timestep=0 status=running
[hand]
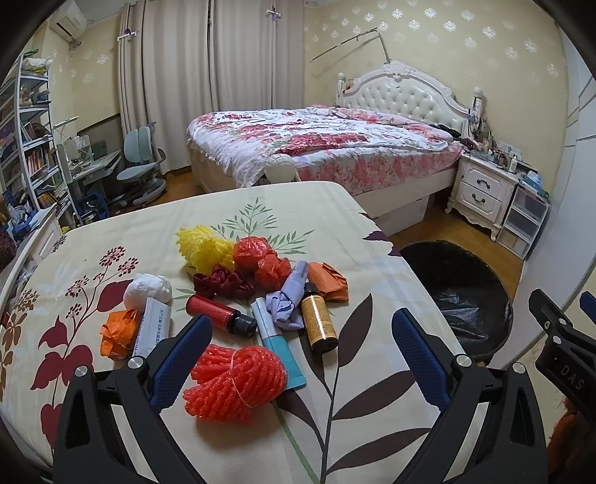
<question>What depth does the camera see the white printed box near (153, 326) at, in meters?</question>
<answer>The white printed box near (153, 326) sits about 0.175 m away.</answer>
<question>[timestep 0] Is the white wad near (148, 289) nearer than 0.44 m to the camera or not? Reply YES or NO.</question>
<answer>YES</answer>
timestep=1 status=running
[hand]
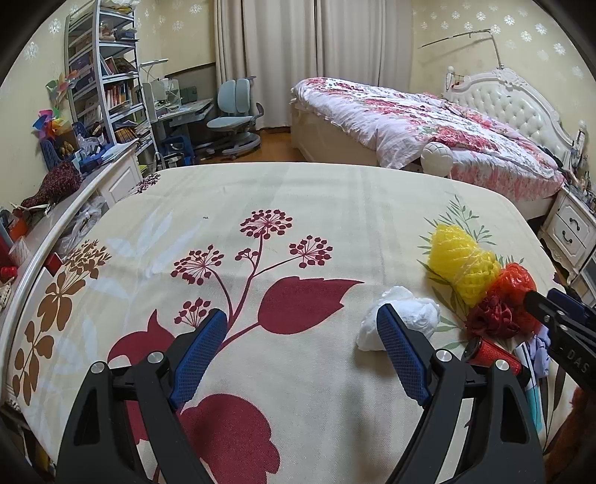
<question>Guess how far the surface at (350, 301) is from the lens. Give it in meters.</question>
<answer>Roughly 0.175 m from the viewpoint.</answer>
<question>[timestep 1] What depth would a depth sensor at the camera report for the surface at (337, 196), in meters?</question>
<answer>0.287 m.</answer>
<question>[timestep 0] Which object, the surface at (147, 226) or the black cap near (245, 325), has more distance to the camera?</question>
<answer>The surface at (147, 226) is farther.</answer>
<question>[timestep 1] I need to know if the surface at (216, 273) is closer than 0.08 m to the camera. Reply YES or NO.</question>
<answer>NO</answer>
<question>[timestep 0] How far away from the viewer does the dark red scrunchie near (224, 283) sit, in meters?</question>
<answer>Its depth is about 0.229 m.</answer>
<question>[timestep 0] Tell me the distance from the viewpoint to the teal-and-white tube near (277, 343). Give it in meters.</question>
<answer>The depth is 0.187 m.</answer>
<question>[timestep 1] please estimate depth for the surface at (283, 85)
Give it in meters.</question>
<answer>2.156 m, roughly.</answer>
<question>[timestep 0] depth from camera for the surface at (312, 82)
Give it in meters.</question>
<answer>It's about 2.798 m away.</answer>
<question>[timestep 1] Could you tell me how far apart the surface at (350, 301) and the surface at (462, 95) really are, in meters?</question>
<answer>3.062 m or so.</answer>
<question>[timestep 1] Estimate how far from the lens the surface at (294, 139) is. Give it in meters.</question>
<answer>About 2.045 m.</answer>
